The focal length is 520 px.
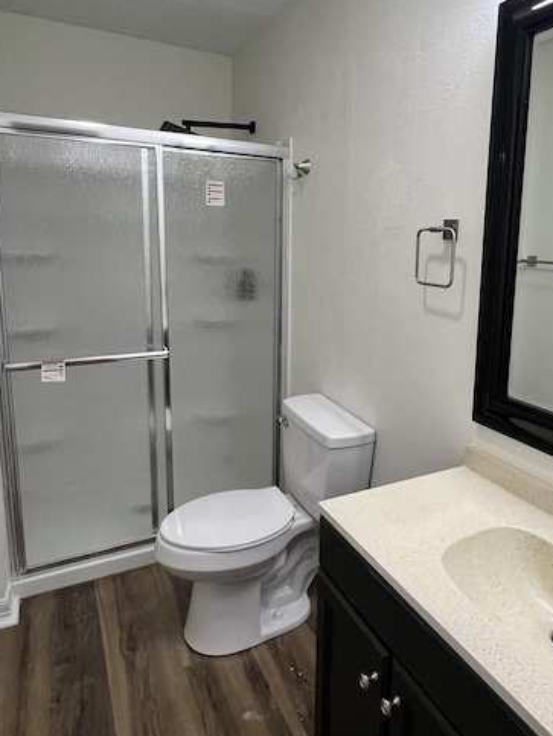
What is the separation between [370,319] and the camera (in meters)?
1.85

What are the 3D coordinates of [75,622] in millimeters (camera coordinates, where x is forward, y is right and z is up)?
(2207, -748, -959)

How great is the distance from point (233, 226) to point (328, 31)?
92 cm

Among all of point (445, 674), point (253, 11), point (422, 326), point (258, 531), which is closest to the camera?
point (445, 674)

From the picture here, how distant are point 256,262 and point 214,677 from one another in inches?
65.6

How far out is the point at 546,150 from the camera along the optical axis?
1.14m

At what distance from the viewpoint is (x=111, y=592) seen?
7.83 ft

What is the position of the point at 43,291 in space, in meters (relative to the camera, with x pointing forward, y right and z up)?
(2.22, -0.93, 0.32)

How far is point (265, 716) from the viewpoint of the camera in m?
1.74

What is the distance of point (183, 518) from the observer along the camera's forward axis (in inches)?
77.7

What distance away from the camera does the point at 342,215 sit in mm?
1969

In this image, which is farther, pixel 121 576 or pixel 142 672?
pixel 121 576

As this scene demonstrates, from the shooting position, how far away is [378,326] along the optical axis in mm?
1812

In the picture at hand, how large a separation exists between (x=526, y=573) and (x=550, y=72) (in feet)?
3.75

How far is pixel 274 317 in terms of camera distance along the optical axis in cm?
258

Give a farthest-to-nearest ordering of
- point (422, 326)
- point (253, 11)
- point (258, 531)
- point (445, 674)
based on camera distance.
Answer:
point (253, 11), point (258, 531), point (422, 326), point (445, 674)

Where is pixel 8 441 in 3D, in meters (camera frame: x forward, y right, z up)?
(2.26, -1.05, -0.27)

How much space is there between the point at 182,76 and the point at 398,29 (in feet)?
5.48

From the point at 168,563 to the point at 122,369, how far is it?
909 mm

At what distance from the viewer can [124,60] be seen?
2698 millimetres

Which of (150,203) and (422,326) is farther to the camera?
(150,203)

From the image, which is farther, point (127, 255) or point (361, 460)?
point (127, 255)

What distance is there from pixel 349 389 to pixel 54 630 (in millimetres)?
1432
